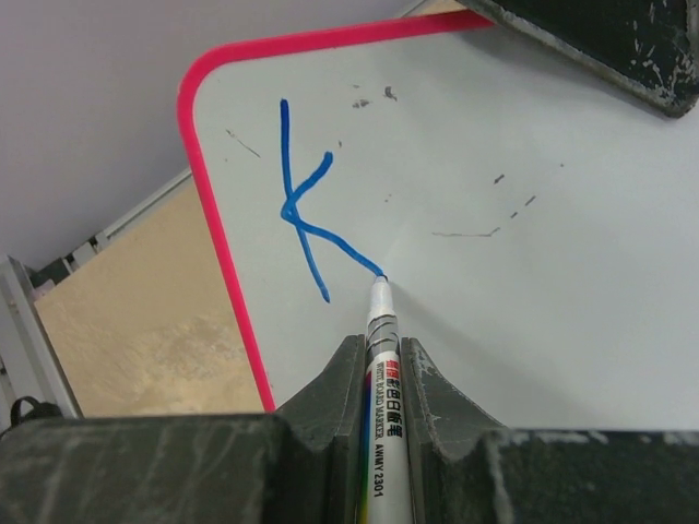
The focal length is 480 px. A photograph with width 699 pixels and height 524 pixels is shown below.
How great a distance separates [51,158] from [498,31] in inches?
19.58

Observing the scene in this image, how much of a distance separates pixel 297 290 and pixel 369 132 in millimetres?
66

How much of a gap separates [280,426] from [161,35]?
541 millimetres

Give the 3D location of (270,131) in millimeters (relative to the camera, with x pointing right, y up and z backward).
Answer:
(-26, 44, -162)

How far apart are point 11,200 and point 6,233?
40mm

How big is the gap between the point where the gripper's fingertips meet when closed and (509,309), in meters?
0.05

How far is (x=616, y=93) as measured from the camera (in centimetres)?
13.7

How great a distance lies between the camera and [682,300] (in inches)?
6.12

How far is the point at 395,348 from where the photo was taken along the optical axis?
128 millimetres

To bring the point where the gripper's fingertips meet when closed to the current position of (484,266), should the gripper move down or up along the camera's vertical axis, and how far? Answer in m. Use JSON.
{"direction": "up", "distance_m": 0.027}

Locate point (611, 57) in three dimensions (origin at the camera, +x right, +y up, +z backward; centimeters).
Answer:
(7.3, 5.7, -12.5)

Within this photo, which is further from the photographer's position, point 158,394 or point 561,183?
point 158,394

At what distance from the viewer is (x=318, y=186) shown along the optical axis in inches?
6.57

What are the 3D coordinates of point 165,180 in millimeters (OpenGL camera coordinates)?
(-217, 97, -587)

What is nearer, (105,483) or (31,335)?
(105,483)

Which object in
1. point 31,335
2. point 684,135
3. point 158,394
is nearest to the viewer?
point 684,135

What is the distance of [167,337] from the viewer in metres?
0.43

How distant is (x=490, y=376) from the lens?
178 mm

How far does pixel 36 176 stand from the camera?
0.50 metres

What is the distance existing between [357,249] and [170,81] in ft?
1.44

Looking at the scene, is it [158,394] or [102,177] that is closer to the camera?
[158,394]

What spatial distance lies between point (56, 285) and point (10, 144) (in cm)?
14.5

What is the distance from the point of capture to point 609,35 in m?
0.12

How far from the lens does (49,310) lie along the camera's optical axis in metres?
0.49

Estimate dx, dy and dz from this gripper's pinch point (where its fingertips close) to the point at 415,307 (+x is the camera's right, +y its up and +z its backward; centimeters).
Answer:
(1.3, 1.1, -2.9)

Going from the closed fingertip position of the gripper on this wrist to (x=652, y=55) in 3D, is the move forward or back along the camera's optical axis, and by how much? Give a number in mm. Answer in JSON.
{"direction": "back", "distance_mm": 22}

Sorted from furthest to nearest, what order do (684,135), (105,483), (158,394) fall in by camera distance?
(158,394) > (684,135) > (105,483)
